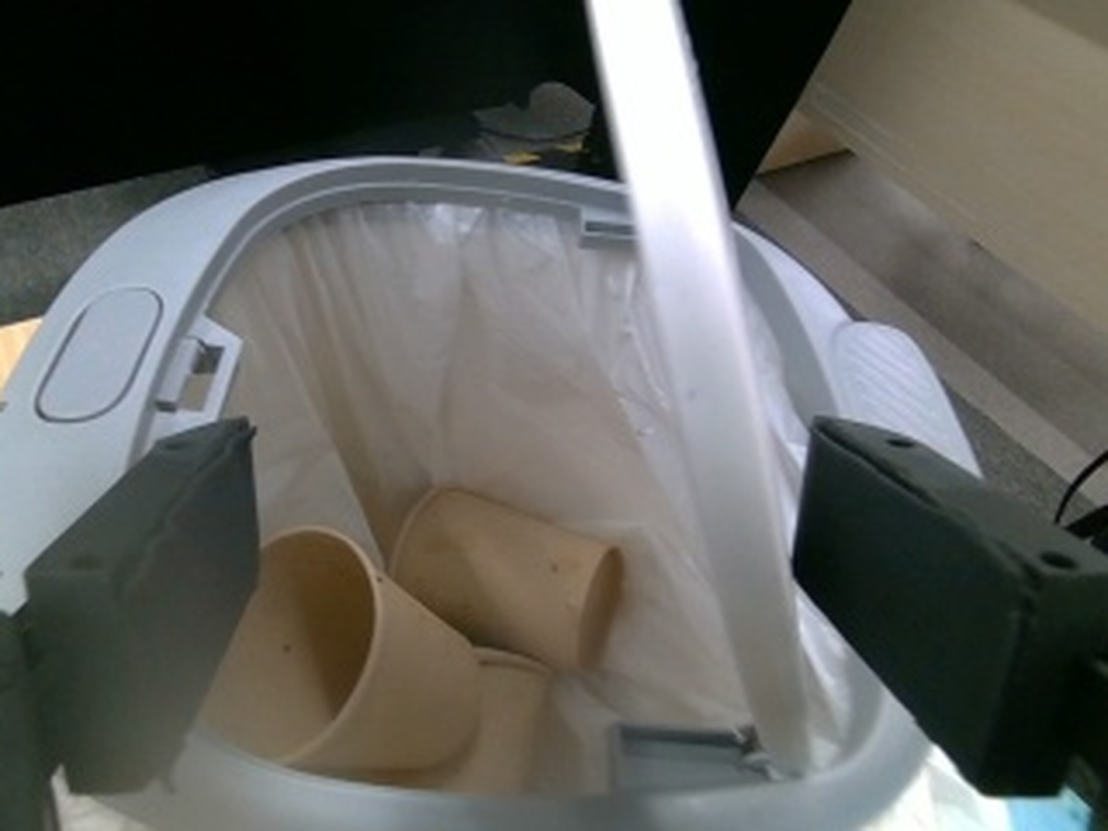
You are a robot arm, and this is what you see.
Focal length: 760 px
**Question:** Estimate depth: the paper cup at column 517, row 579. In millimeters, please.
**Answer:** Approximately 299 millimeters

**Question:** I'm curious how wide the paper cup at column 517, row 579 is. In millimeters, please.
**Answer:** Approximately 53 millimeters

**Question:** From end to end, how long is the paper cup at column 517, row 579? In millimeters, please.
**Answer:** Approximately 93 millimeters

